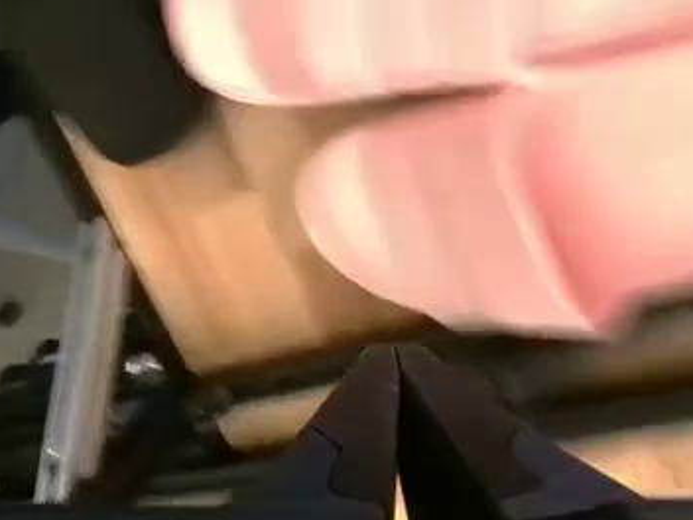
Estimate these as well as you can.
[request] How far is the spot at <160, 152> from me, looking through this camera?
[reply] 315 mm
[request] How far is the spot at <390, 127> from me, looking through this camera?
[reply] 282 mm
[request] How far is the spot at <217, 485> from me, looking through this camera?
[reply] 399 mm
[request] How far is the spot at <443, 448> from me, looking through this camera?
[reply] 73 mm
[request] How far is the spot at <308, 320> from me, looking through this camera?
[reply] 353 mm
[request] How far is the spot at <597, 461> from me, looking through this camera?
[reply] 316 mm
